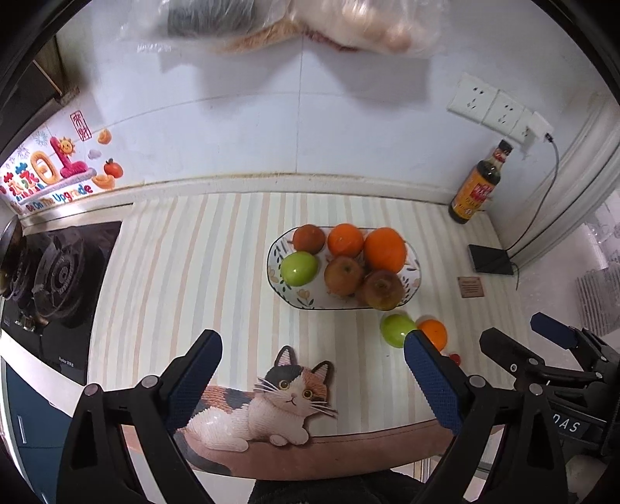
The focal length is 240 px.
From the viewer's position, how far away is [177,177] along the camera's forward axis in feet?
1.470

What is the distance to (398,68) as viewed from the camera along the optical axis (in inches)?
10.13

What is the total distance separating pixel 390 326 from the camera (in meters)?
0.346

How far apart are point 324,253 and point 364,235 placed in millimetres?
80

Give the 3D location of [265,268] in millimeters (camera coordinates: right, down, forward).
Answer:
(-82, 10, 418)

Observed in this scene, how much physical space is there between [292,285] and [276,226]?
146mm

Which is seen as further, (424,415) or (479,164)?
(479,164)

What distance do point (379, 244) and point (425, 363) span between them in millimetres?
304

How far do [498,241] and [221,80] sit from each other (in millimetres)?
726

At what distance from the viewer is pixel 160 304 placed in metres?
0.368

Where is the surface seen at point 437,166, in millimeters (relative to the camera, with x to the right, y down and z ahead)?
(278, -215, 441)

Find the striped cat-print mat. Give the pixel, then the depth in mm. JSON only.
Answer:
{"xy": [217, 271], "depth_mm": 408}

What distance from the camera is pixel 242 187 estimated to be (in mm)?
483

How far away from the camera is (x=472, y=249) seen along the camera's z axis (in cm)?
46.5

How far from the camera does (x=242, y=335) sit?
1.180 ft

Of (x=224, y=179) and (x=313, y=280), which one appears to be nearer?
(x=313, y=280)

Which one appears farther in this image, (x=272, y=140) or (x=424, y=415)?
(x=272, y=140)

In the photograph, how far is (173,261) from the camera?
1.343ft
